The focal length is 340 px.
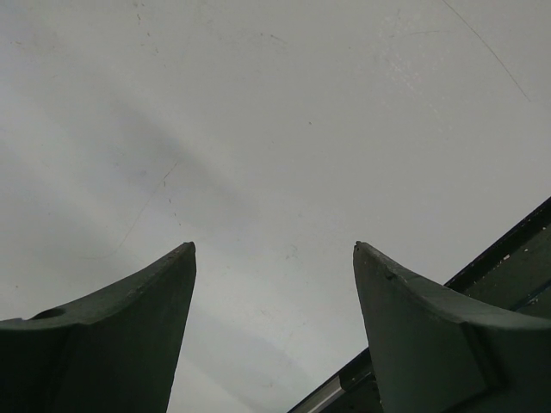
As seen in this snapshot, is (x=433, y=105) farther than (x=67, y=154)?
No

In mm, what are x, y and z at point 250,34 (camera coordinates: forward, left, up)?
(306, 27, 159)

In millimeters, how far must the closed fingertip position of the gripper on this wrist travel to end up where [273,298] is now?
258

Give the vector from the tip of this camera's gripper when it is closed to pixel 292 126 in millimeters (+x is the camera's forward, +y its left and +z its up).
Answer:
(181, -14, 97)

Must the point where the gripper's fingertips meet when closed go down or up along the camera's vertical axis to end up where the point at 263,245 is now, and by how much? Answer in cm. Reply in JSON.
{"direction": "down", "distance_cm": 2.5}

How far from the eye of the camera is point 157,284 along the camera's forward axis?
0.100m

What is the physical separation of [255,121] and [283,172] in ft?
0.191

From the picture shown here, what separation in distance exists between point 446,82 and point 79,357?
0.349 metres

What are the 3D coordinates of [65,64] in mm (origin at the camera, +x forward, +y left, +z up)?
(320, 208, 139)

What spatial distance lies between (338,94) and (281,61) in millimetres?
63

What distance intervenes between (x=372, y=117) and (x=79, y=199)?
32.2cm

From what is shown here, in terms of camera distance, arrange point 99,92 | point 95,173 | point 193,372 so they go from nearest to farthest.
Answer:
1. point 99,92
2. point 95,173
3. point 193,372

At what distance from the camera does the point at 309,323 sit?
0.400 metres

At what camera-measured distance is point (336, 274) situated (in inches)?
14.89

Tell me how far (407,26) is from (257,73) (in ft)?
0.466

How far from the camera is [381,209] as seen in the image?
35.3 centimetres

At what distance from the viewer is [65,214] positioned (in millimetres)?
369

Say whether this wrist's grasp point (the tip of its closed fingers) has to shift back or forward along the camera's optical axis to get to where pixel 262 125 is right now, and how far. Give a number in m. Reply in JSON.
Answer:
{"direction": "forward", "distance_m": 0.182}

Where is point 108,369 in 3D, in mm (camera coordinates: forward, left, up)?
(73, 38, -36)

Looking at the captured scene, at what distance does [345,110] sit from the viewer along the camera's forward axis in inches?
12.74

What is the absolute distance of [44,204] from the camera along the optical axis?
0.365 metres

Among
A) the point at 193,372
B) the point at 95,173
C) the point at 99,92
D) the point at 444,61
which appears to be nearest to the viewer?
the point at 444,61

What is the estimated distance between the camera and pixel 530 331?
0.045 metres

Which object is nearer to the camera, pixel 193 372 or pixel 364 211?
pixel 364 211

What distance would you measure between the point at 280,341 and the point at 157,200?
223 millimetres

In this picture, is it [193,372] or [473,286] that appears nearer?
[473,286]

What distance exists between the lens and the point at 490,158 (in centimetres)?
33.2
